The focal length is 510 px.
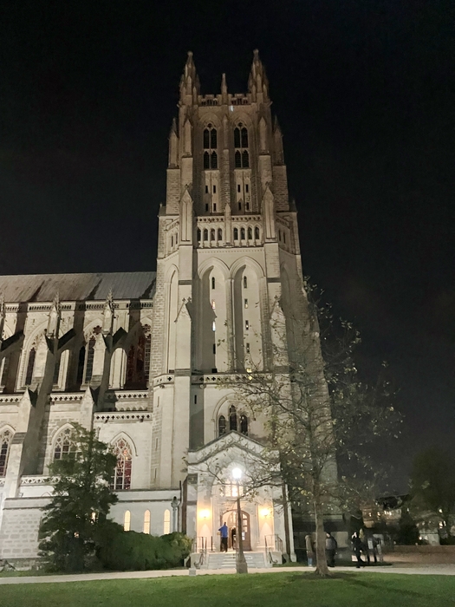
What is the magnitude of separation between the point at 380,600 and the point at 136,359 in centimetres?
3934

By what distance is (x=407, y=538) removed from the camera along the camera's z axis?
48.0 meters

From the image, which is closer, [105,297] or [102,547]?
[102,547]

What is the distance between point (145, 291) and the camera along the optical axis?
2211 inches

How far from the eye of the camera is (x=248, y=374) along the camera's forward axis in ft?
93.6

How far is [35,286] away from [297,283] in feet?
100

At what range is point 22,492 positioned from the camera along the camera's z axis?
127ft

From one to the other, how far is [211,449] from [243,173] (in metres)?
30.0

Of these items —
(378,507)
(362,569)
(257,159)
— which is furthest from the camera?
(257,159)

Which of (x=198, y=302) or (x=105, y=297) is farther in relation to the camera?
(x=105, y=297)

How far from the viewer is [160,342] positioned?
44562mm

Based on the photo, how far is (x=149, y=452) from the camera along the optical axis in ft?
134

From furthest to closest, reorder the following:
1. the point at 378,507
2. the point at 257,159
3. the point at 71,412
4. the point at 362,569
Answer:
the point at 257,159, the point at 71,412, the point at 378,507, the point at 362,569

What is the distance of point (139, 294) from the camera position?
55812 millimetres

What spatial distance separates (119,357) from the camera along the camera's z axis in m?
49.1

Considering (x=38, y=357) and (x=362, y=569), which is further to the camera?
(x=38, y=357)

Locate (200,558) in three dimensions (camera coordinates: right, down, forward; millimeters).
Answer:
(-1490, 14154, 28375)

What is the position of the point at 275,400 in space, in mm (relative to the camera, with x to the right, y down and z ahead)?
(2207, 4473, 23688)

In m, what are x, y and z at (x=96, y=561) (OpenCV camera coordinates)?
(-7.14, 14.06, 27.91)

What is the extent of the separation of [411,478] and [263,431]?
2452cm

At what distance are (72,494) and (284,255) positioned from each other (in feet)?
93.0

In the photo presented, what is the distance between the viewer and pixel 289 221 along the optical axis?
5034 cm

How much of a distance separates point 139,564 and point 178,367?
1627 centimetres
